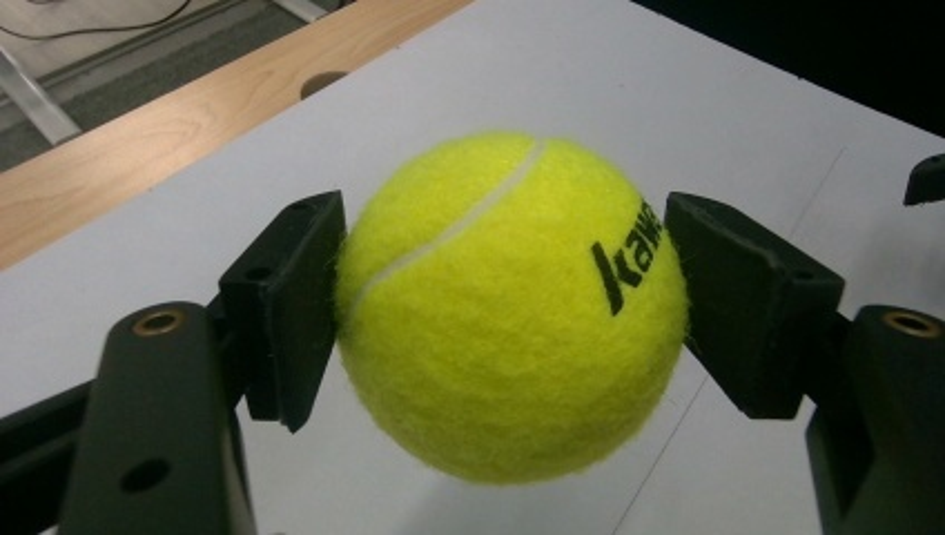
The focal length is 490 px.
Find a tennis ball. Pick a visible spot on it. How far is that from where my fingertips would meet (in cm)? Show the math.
Where the fingertips would meet: at (493, 246), depth ≈ 10.8 cm
Tennis ball: at (509, 293), depth ≈ 7.8 cm
Ahead = object depth - fingertip depth = 7.8 - 10.8 = -3.0 cm
Right of the fingertips ≈ 0.1 cm
Down from the fingertips ≈ 0.9 cm
Straight-line distance = √(ahead² + right² + down²) = √((-3.0)² + 0.1² + 0.9²) = 3.1 cm
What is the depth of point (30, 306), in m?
0.23
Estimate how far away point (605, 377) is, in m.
0.08
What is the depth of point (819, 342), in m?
0.08
